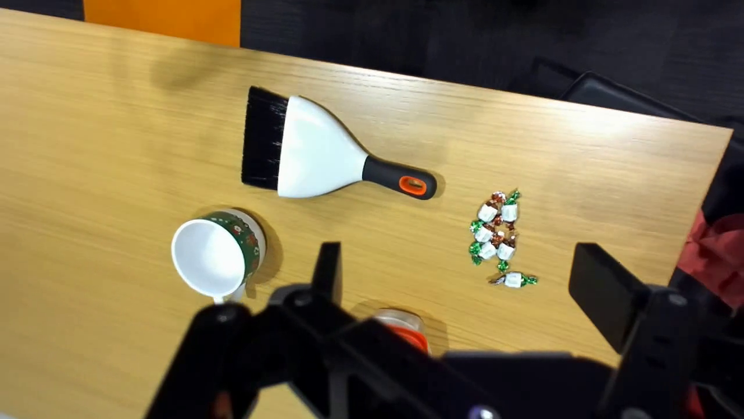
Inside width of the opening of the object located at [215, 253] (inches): 4 in
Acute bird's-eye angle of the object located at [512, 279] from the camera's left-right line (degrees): 3 degrees
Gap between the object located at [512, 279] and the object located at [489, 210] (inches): 3 in
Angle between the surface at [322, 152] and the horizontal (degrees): 1 degree
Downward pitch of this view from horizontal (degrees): 68 degrees
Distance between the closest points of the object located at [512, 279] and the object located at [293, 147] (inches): 6 in
